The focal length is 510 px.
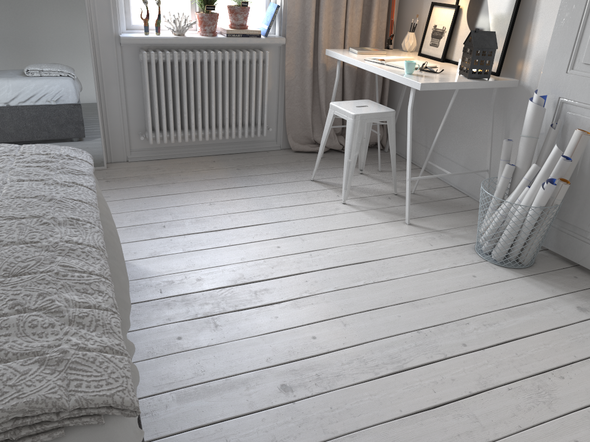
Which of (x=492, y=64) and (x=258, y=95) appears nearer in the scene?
(x=492, y=64)

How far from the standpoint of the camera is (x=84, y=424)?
873 mm

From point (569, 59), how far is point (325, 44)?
5.39ft

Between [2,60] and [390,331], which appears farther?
[2,60]

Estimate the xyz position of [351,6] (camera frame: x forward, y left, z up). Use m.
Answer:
(3.51, -0.39, 1.47)

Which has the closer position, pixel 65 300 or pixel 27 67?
pixel 65 300

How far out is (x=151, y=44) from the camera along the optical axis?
323cm

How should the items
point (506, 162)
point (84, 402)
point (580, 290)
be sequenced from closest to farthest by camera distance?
point (84, 402), point (580, 290), point (506, 162)

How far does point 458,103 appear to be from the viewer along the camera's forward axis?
329cm

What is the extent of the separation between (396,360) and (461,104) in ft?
6.58

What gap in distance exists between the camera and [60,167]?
1.77 m

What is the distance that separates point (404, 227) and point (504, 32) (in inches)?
46.9

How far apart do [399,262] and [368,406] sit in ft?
3.14

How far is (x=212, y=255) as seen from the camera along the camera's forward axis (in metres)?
2.44

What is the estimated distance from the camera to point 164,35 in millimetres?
3258

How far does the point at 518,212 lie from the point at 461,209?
2.25ft

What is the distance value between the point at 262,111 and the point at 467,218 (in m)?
1.61

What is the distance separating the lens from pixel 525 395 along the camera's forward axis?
1.73m

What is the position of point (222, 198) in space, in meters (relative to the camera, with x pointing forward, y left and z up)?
(3.04, 0.43, 0.12)

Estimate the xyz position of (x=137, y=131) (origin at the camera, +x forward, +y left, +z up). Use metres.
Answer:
(3.47, 1.07, 0.60)

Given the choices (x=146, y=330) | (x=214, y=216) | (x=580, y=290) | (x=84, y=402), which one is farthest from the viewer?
(x=214, y=216)

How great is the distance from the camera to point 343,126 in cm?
369

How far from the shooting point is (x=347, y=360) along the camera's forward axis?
72.4 inches
